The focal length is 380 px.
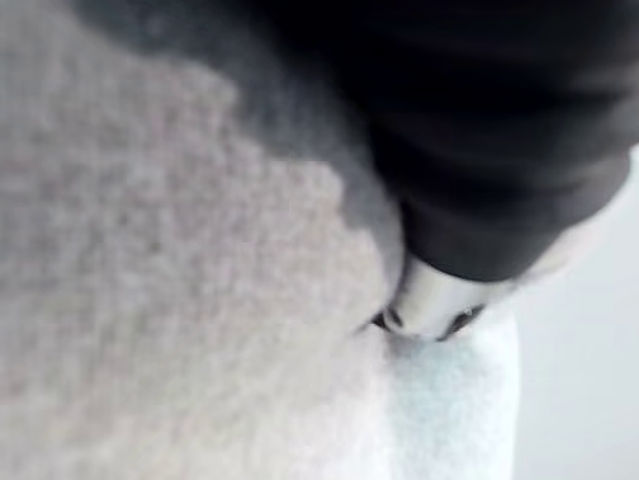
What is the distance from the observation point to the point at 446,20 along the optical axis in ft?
0.138

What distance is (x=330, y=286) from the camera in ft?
0.214

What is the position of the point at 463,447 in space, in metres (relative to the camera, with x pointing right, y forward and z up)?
(0.039, 0.107, -0.056)

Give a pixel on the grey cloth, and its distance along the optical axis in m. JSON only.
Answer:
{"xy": [112, 300], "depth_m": 0.045}

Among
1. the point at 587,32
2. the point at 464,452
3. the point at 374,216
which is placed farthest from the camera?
the point at 464,452

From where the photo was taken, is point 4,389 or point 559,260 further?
point 559,260

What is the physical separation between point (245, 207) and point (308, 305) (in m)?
0.020

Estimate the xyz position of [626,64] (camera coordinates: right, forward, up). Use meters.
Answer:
(0.031, 0.041, 0.018)

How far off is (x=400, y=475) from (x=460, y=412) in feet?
0.079

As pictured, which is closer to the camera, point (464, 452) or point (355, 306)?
point (355, 306)

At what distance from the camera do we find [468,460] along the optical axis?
0.351 feet

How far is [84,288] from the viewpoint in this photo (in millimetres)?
43

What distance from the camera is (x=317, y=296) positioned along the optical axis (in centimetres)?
6.4

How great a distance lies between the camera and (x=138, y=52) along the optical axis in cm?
4.5

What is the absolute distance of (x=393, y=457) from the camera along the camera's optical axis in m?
0.105

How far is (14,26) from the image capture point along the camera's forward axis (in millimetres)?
38

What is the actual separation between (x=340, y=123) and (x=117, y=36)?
33mm

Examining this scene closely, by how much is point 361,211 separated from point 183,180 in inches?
1.17
